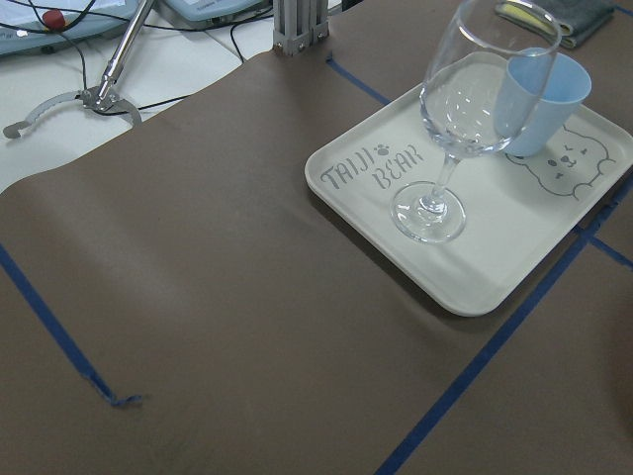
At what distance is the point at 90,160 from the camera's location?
458 millimetres

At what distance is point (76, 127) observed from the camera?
2.052 ft

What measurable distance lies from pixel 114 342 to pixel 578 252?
0.409m

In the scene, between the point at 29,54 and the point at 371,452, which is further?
the point at 29,54

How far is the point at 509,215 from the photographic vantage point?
0.440m

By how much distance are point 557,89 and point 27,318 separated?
1.712 feet

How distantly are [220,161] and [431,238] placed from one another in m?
0.221

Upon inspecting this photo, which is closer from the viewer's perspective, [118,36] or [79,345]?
[79,345]

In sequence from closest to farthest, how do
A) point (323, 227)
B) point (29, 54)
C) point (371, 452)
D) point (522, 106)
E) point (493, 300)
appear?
point (522, 106)
point (371, 452)
point (493, 300)
point (323, 227)
point (29, 54)

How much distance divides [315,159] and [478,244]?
0.575 feet

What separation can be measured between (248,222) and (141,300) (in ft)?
0.376

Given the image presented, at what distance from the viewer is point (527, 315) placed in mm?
387

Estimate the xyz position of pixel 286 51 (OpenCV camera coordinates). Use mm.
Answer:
(-37, -225, 550)

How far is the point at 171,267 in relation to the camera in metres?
0.399

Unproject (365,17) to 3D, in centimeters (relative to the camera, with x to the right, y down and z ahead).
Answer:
(6.4, -29.3, 60.5)

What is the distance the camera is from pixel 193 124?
0.490 meters

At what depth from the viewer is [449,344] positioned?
37.1cm

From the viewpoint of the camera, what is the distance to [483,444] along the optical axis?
33.2 cm

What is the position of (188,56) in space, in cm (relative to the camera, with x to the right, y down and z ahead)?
(-20.3, -28.9, 72.6)

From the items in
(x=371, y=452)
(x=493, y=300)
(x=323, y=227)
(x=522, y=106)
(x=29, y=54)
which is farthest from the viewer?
(x=29, y=54)

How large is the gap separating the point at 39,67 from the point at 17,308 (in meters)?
0.495

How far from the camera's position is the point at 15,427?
1.070ft

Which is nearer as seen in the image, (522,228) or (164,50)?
(522,228)
